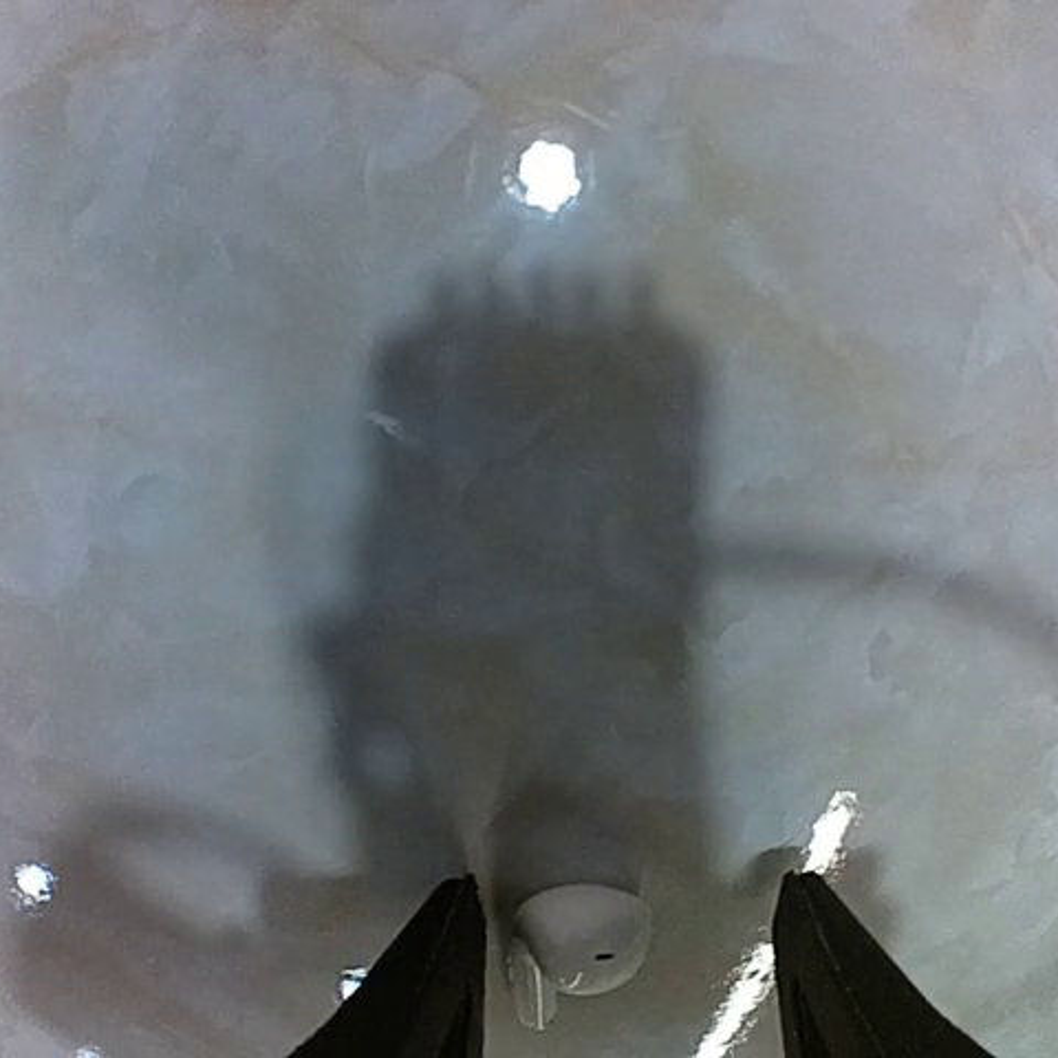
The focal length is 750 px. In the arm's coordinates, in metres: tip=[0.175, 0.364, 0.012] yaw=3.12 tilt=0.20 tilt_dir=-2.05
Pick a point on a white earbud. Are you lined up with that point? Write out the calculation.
White earbud: pixel (580, 942)
Spot straight below the gripper: (629, 913)
Error right in the image ≈ -0.007 m
Error up in the image ≈ 0.001 m
Image right, in the arm's axes = (cos(yaw), sin(yaw)) = (cos(3.12), sin(3.12)) = (-1.000, 0.022)
Image up, in the arm's axes = (-sin(yaw), cos(yaw)) = (-0.022, -1.000)
Move = error right × image right + error up × image up = -0.007 × (-1.000, 0.022) + 0.001 × (-0.022, -1.000) = (0.007, -0.001) m
Target = tip + move = (0.175, 0.364) + (0.007, -0.001) = (0.182, 0.363) m
Length of the move = √(0.007² + (-0.001)²) = 0.007 m
Lined up (within 0.02 m)? 0.007 < 0.02, so yes
